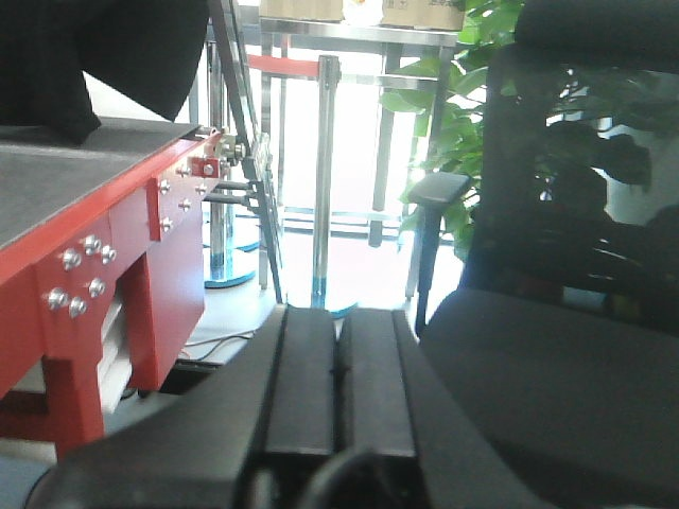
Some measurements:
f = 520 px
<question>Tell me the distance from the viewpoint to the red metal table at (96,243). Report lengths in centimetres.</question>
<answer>Approximately 50.6 cm.</answer>
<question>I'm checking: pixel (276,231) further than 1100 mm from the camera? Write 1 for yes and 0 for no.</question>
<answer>1</answer>
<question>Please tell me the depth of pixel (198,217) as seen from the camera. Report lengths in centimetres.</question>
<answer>89.1 cm or so.</answer>
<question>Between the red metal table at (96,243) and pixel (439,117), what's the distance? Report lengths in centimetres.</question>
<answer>Just about 134.6 cm.</answer>
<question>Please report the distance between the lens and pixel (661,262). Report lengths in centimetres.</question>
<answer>Roughly 100.5 cm.</answer>
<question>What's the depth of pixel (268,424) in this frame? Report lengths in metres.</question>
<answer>Maybe 0.079 m.</answer>
